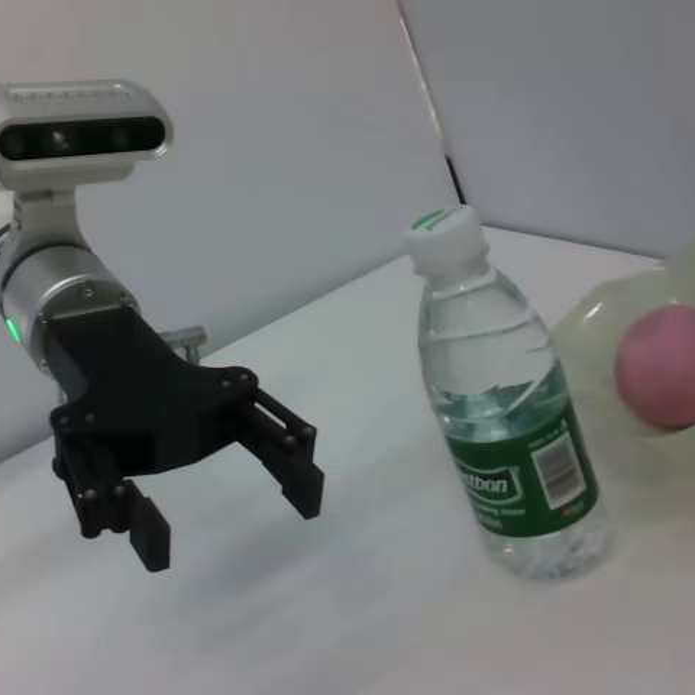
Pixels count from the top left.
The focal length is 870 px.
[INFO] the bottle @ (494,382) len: 18.0 centimetres
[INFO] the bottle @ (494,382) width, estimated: 5.7 centimetres
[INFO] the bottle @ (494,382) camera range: 37.6 centimetres
